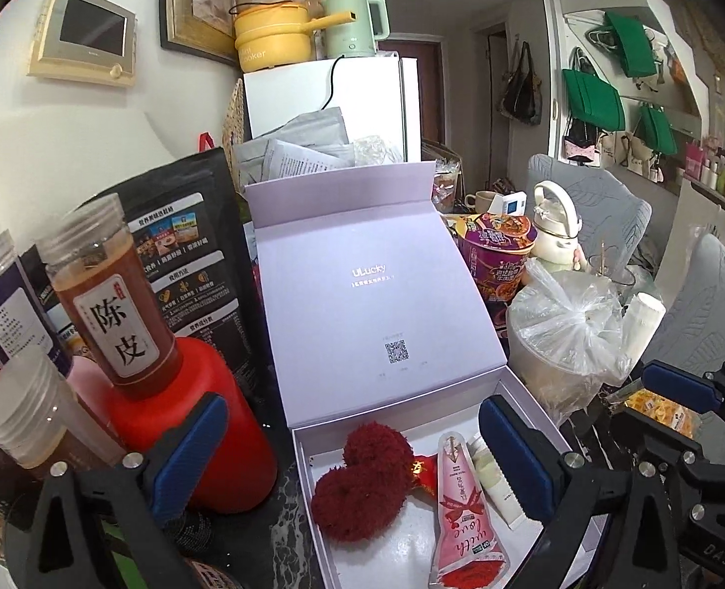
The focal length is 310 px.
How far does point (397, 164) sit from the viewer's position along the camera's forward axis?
13.02 inches

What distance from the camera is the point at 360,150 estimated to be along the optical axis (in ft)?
1.95

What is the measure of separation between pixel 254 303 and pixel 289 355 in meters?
0.07

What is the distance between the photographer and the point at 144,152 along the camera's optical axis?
0.35 meters

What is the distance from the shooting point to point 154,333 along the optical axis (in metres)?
0.15

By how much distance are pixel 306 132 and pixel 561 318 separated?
43.9 cm

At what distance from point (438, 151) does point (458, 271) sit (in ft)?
3.15

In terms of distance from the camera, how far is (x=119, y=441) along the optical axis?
0.402ft

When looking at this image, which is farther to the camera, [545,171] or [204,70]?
[545,171]

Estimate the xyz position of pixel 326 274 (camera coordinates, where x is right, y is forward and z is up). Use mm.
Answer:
(-36, 310, 20)

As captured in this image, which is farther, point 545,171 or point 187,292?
point 545,171

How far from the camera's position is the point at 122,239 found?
0.12m

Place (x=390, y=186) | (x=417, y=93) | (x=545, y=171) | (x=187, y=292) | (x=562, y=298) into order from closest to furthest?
(x=187, y=292)
(x=562, y=298)
(x=390, y=186)
(x=545, y=171)
(x=417, y=93)

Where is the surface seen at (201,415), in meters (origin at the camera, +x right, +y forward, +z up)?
(-0.054, 0.087, -0.040)

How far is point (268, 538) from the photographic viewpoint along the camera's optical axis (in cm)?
19.8

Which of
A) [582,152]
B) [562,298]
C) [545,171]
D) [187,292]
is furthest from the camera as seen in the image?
[582,152]

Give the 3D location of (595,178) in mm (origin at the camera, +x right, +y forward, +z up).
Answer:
(593, 565, 299)

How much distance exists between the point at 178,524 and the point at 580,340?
38.8 centimetres

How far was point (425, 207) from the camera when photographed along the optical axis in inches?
14.51

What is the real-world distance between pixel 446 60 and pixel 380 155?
3362 mm

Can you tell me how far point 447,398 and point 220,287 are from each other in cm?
23.7

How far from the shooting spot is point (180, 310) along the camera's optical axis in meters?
0.23

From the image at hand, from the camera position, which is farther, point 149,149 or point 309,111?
point 309,111
